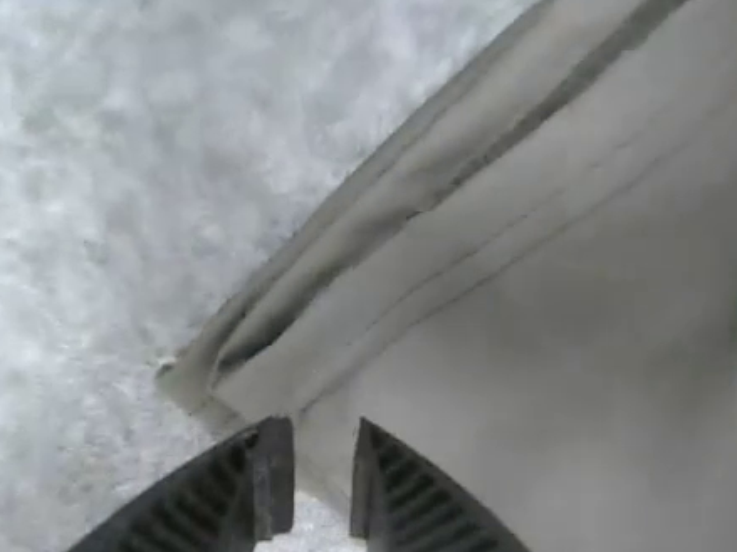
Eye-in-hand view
Question: How far into the scene is the surface at (465, 254), counting from the camera? Roughly is fine.
Answer: roughly 167 millimetres

Question: The black shirt at (593, 338) — depth? Roughly is fine.
Answer: roughly 176 millimetres

Question: Report the depth value at the surface at (534, 153). Roughly is fine.
Answer: roughly 160 millimetres

Question: Find the depth of the surface at (507, 64). Roughly is fine.
Answer: roughly 153 millimetres

Question: Range to the surface at (679, 452)? Roughly is fine.
Answer: roughly 187 millimetres

Question: I'm wondering how far the black shirt at (593, 338) is from the surface at (465, 254). Roughly is fine.
Answer: roughly 37 millimetres

